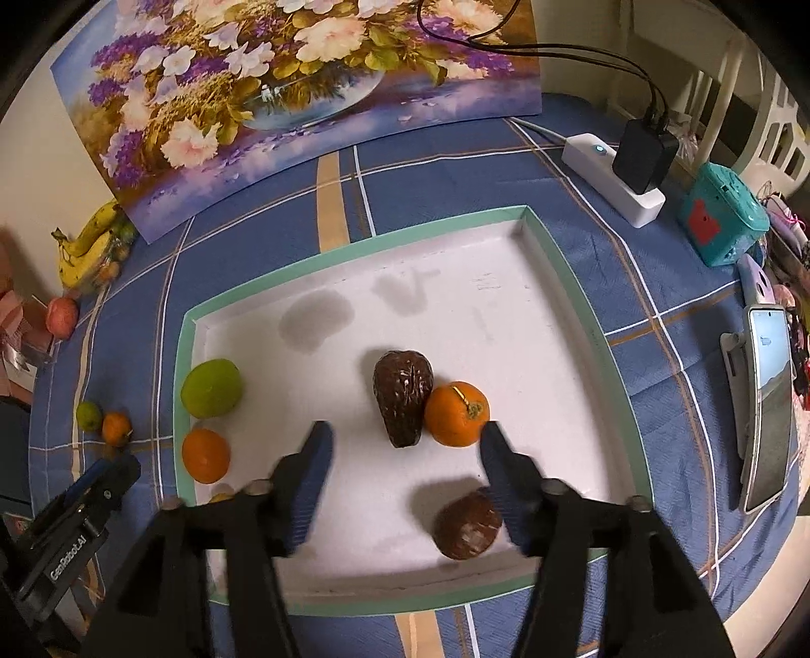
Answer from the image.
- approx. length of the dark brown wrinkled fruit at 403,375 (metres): 0.054
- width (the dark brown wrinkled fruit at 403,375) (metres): 0.028
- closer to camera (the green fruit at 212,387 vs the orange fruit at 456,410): orange fruit
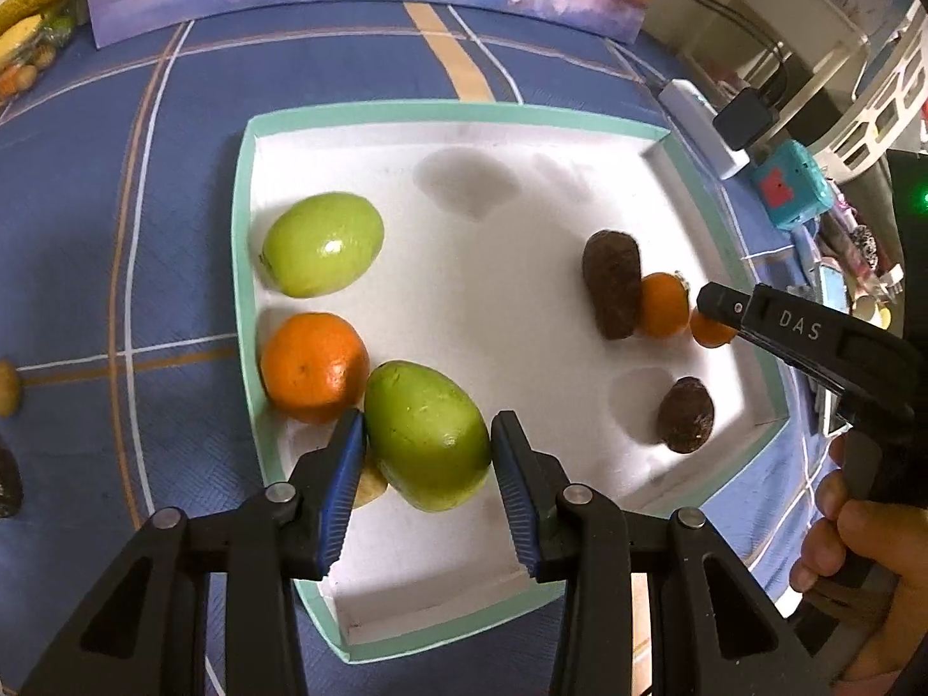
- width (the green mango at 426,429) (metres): 0.033
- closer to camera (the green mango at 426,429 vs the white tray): green mango
